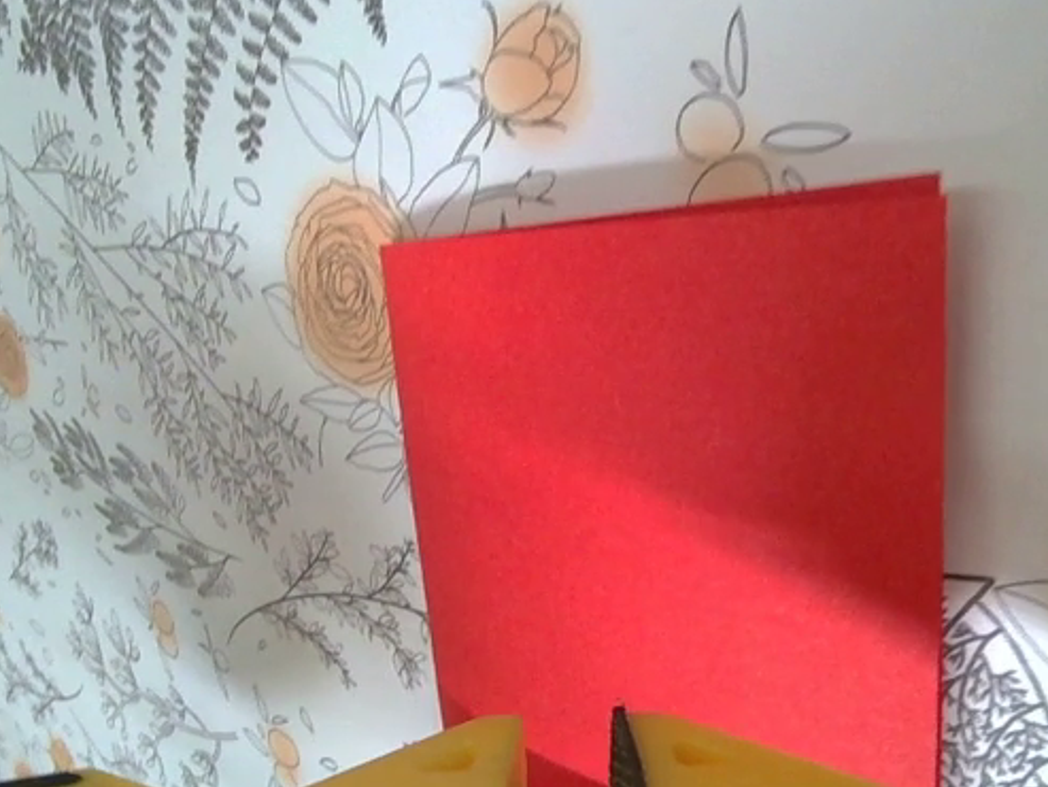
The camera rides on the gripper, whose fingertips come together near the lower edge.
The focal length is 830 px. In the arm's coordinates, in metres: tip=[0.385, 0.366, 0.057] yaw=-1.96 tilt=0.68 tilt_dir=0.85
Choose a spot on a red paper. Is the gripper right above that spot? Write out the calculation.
Red paper: pixel (672, 413)
Spot straight below the gripper: (723, 627)
Gap right in the picture ≈ -0.008 m
Gap up in the picture ≈ 0.031 m
Picture right, in the arm's axes = (cos(yaw), sin(yaw)) = (cos(-1.96), sin(-1.96)) = (-0.379, -0.925)
Picture up, in the arm's axes = (-sin(yaw), cos(yaw)) = (0.925, -0.379)
Move = gap right × picture right + gap up × picture up = -0.008 × (-0.379, -0.925) + 0.031 × (0.925, -0.379) = (0.032, -0.004) m
Goal = tip + move = (0.385, 0.366) + (0.032, -0.004) = (0.417, 0.362) m
Length of the move = √(0.032² + (-0.004)²) = 0.032 m
Lined up (within 0.02 m)? 0.032 ≥ 0.02, so no
